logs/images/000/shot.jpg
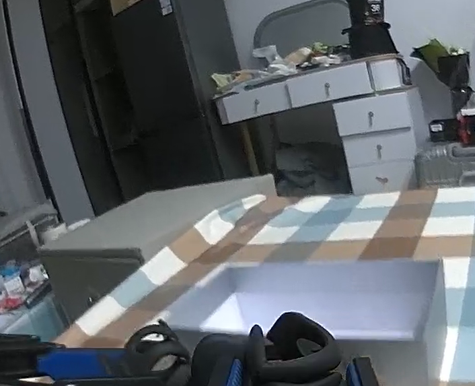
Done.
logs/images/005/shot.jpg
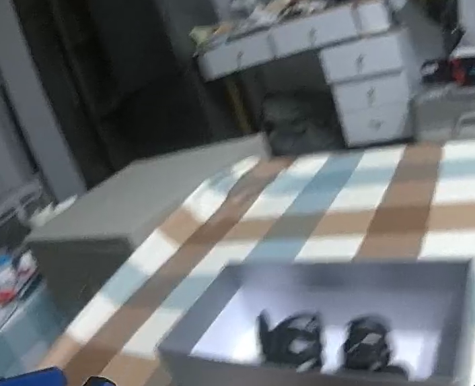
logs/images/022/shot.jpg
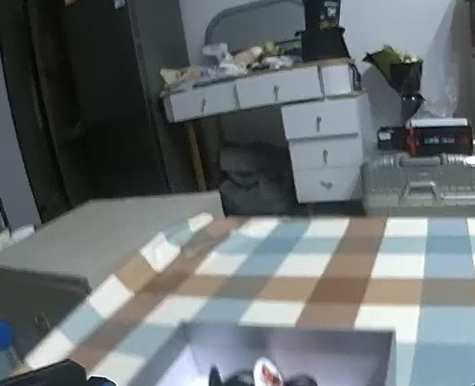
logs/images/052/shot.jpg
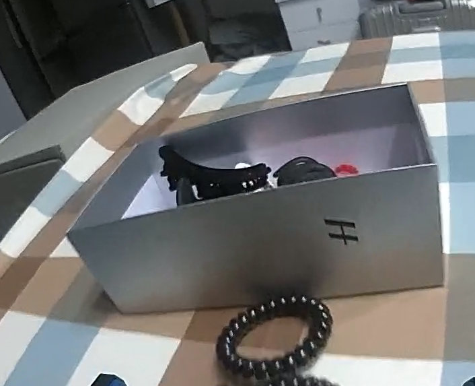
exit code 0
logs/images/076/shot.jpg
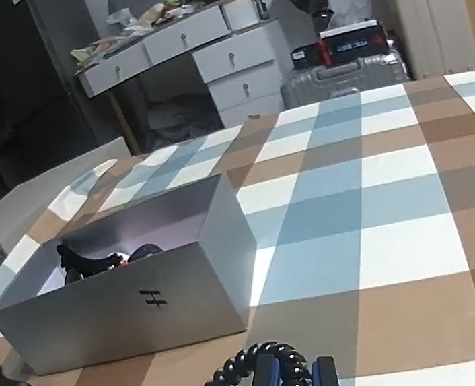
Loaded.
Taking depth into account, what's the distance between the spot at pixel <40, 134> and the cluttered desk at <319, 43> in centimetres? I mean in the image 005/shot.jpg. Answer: 224.5
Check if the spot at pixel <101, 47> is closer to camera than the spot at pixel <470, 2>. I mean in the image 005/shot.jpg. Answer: no
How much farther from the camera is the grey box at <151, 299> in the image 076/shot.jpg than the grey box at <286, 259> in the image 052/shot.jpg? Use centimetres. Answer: 4.6
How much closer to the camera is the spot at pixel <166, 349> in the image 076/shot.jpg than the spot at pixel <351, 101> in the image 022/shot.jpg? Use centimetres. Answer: 145.5
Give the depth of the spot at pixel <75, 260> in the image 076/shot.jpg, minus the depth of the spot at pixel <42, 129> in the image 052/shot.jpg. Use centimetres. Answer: -34.0
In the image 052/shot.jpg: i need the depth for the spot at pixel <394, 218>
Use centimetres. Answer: 15.5
